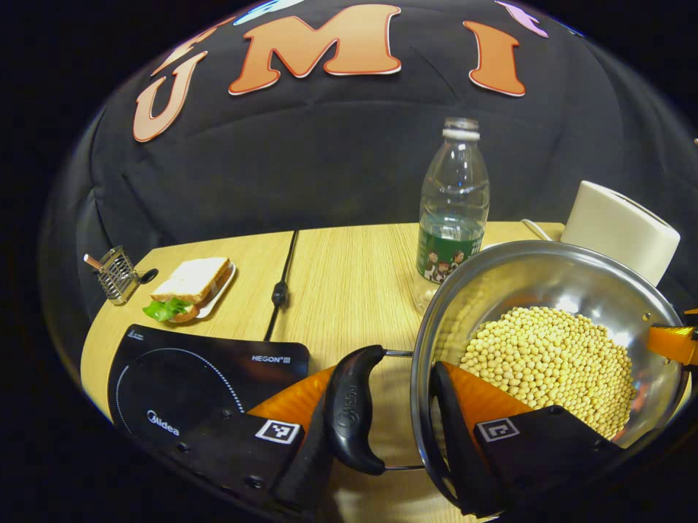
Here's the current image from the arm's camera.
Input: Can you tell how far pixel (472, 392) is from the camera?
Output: 8.5 cm.
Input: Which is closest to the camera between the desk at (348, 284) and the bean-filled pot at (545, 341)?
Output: The bean-filled pot.
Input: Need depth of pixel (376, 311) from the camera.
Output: 25.6 cm.
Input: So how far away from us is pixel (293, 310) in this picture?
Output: 27.3 cm.
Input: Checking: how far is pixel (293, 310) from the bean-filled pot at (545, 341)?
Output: 27.7 cm.
